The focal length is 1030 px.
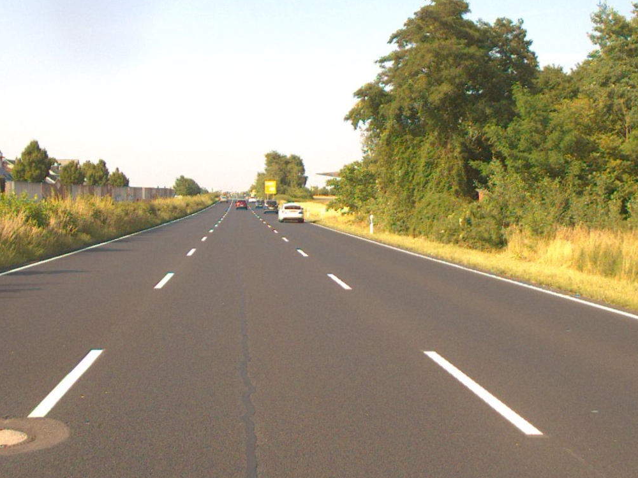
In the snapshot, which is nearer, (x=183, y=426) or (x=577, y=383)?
(x=183, y=426)

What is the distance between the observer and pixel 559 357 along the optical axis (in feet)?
35.0

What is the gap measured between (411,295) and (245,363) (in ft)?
26.9

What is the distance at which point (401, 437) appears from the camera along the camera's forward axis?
6.85 m

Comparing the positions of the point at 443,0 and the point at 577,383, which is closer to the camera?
the point at 577,383

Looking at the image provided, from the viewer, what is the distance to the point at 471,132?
53.9 meters

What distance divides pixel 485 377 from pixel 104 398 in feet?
11.3

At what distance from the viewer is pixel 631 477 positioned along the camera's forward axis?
606cm

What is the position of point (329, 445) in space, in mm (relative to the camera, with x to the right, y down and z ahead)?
(63, 1261, 6674)

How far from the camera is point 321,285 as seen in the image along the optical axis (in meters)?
19.6

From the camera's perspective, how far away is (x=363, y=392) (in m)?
8.59

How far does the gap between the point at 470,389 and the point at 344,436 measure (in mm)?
2264

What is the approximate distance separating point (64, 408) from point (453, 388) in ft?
10.8

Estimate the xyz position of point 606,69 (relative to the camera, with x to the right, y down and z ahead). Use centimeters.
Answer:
(1380, -778, 5015)

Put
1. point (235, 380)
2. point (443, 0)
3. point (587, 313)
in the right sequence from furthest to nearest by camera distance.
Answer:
point (443, 0), point (587, 313), point (235, 380)

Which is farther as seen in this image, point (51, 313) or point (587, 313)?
point (587, 313)

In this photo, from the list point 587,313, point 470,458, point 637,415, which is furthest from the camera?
point 587,313

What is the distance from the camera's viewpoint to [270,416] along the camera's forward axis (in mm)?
7564

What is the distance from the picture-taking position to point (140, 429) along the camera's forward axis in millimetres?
6987

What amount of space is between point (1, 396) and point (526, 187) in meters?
40.2

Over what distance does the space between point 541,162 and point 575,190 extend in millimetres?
4145

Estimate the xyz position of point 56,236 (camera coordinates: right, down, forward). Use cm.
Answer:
(-873, -6, 3386)

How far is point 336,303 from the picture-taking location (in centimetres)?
1636
